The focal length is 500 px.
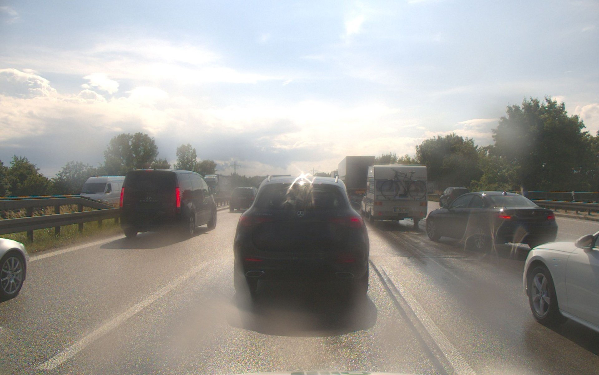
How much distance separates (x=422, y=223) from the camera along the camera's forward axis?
19743 millimetres

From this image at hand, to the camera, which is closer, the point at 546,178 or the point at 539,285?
the point at 539,285

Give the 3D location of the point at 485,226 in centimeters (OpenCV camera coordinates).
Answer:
(446, 97, 1241)

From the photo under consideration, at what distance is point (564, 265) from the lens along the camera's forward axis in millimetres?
5419

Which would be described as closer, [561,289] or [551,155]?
[561,289]

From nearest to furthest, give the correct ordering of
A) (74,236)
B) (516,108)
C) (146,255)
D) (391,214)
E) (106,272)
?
(106,272)
(146,255)
(74,236)
(391,214)
(516,108)

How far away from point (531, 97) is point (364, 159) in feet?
54.7

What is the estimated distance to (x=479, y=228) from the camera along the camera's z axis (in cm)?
1265

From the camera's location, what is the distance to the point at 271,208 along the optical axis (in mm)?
6313

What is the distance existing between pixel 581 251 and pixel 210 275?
5.69 meters

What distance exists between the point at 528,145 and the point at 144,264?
3978cm

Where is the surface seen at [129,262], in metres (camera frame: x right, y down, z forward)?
(-3.48, 1.48, 10.03)

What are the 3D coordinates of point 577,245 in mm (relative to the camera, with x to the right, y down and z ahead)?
(2946, 623, 5427)

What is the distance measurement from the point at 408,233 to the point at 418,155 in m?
59.3

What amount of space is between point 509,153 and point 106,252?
41333 millimetres

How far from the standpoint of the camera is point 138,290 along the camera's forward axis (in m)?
7.35

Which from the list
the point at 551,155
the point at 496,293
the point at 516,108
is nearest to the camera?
the point at 496,293

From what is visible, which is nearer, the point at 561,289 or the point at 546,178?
the point at 561,289

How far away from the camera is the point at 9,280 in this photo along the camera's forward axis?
663 centimetres

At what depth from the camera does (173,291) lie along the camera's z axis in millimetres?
7243

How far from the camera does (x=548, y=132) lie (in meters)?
41.5

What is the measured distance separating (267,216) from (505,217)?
762 centimetres

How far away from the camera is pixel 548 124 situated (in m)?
41.8
